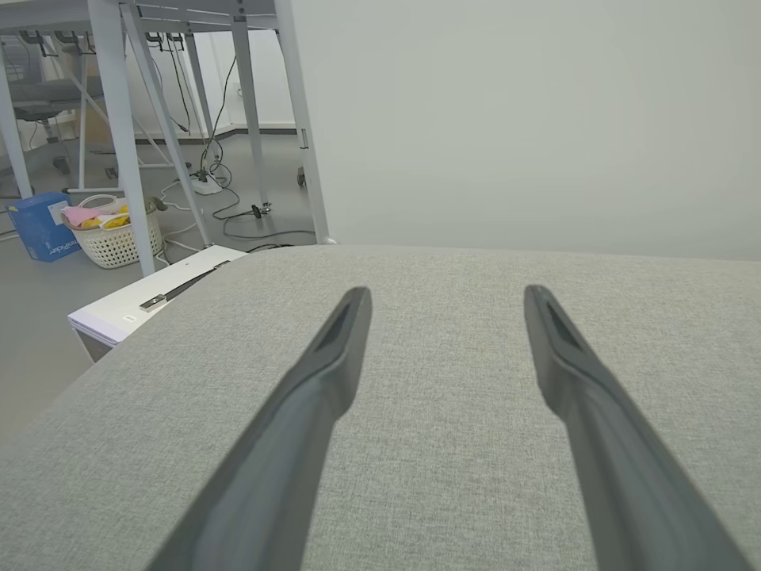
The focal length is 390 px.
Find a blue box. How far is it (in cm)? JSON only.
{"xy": [36, 212], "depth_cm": 124.2}
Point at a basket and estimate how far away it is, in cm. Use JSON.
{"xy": [109, 244], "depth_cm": 120.4}
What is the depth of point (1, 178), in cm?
207.3
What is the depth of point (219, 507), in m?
0.05
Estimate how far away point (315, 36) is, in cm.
58.8
